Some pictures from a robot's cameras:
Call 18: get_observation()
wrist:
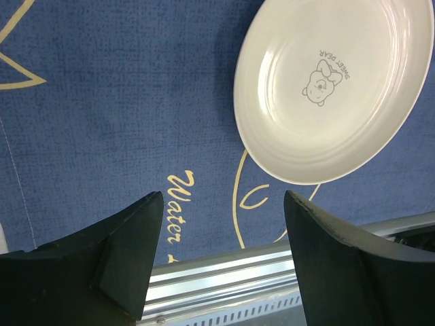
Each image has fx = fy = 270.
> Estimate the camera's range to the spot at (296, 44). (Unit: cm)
Around 22.1 cm
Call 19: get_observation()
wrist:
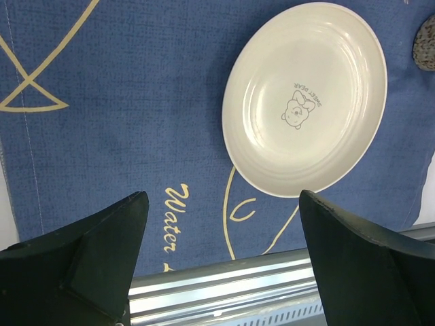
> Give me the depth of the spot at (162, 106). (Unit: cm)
Around 24.7 cm
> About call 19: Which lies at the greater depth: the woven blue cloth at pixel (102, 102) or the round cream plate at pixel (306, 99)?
The round cream plate
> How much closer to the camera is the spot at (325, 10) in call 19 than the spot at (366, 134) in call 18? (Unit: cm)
3.8 cm
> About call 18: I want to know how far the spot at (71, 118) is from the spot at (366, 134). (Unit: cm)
Around 28.0 cm
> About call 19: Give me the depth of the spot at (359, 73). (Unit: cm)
Around 29.4 cm
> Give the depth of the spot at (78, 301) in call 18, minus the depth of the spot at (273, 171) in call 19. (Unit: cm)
-23.8 cm
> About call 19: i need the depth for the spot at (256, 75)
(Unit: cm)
Around 26.0 cm
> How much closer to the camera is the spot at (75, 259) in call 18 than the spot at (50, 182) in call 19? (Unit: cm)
17.7 cm
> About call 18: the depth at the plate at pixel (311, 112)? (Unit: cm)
Around 25.7 cm
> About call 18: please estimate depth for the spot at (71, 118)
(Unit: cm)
Around 19.6 cm
